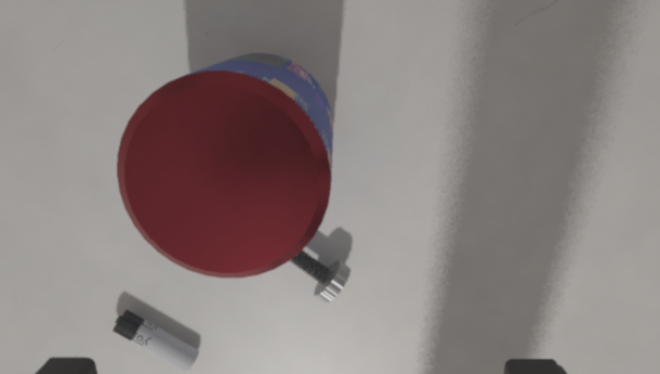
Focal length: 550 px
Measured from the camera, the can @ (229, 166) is 7.3 in away.
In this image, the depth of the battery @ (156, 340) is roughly 12.4 in.
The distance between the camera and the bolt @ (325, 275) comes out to 11.8 in.
